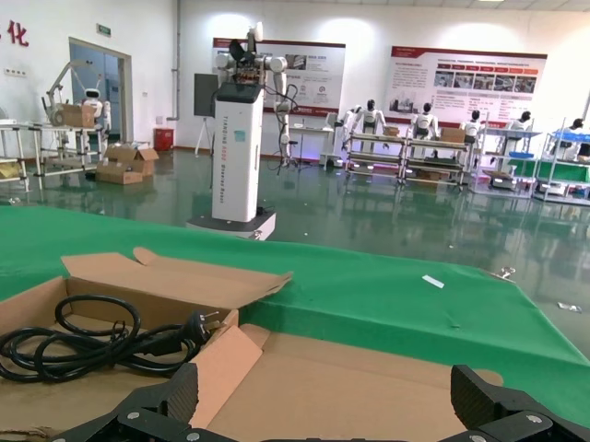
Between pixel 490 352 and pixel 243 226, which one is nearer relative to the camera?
pixel 490 352

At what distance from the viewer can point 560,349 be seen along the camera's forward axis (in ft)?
1.56

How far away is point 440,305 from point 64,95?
596.2cm

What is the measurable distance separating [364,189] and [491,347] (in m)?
4.95

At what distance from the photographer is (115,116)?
606.8 centimetres

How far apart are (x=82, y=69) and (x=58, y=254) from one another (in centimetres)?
590.1

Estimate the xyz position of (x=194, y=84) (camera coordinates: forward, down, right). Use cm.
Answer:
(660.8, -255.6, -187.4)

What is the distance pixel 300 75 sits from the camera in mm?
6346

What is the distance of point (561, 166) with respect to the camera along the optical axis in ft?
16.76

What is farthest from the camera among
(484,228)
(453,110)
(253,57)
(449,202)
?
(453,110)

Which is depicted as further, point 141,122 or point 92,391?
point 141,122

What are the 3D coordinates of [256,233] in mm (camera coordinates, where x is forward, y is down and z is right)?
(2547, 72, -283)

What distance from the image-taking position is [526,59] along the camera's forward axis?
5.77 metres

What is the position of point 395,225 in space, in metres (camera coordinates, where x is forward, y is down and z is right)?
(3.855, 0.021, 1.045)

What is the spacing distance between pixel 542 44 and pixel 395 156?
2.88 meters

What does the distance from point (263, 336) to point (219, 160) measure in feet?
7.25

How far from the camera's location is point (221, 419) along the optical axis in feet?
1.03

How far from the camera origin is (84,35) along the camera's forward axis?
518.6cm

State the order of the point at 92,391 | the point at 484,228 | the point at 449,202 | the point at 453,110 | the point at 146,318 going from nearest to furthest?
the point at 92,391, the point at 146,318, the point at 484,228, the point at 449,202, the point at 453,110

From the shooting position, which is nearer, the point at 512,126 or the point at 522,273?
the point at 522,273

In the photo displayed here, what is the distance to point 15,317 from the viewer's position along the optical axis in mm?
417

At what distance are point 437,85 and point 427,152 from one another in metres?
1.19

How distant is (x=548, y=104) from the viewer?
584.4 cm
